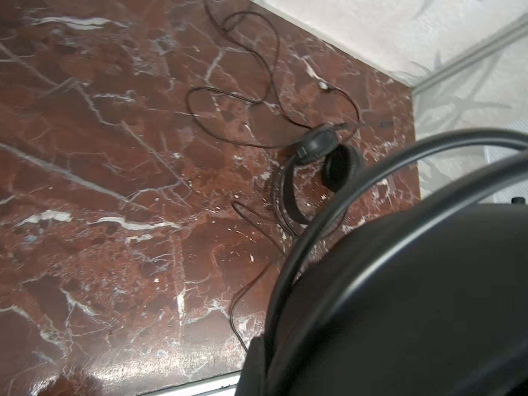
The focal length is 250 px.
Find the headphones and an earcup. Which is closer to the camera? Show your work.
Headphones: at (318, 145), depth ≈ 48.3 cm
Earcup: at (343, 164), depth ≈ 53.4 cm
Compare the depths: 48.3 < 53.4
Closer to the camera: headphones
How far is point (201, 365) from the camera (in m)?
0.410
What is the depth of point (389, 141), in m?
0.751
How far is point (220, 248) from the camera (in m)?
0.451
